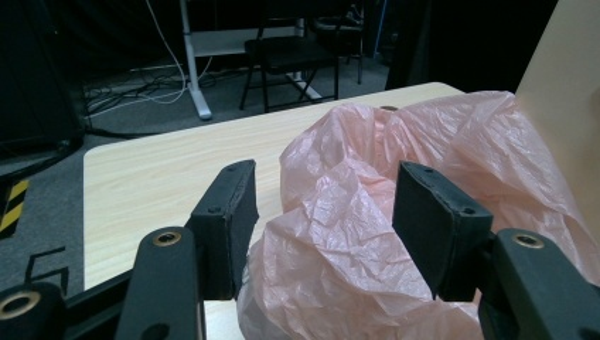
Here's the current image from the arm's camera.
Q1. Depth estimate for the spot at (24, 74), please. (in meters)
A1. Approx. 1.215 m

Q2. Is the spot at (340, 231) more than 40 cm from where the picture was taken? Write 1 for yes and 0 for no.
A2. 0

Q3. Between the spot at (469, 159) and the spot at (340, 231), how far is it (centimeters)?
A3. Approx. 12.4 cm

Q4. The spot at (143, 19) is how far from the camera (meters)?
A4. Approx. 1.871 m

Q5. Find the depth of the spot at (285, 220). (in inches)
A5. Approx. 7.8 in

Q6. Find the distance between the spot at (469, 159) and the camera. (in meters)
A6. Approx. 0.225 m

